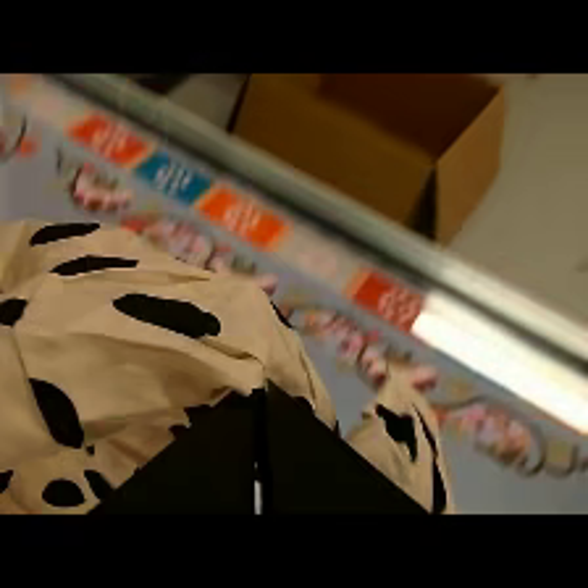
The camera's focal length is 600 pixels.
### Estimate the distance from the camera to the spot at pixel (224, 145). [m] Use a full sentence.
The spot at pixel (224, 145) has a depth from the camera of 1.084 metres.

### Please report the distance between the lens and the spot at pixel (292, 232). [m] Use a full sentence.
Looking through the camera, the spot at pixel (292, 232) is about 1.028 metres away.

### Kindly provide the distance between the spot at pixel (224, 145) and the spot at pixel (292, 232). [m] Use a full sentence.
From the spot at pixel (224, 145) to the spot at pixel (292, 232) it is 0.211 metres.

### Can you see whether the spot at pixel (93, 122) or the spot at pixel (437, 108) is farther from the camera? Use a full sentence.
As for the spot at pixel (93, 122) and the spot at pixel (437, 108), the farther away is the spot at pixel (437, 108).

### Could you figure out which of the spot at pixel (40, 213) and the spot at pixel (387, 164) is farther away? Use a full sentence.
In terms of distance to the camera, between the spot at pixel (40, 213) and the spot at pixel (387, 164) the larger belongs to the spot at pixel (387, 164).

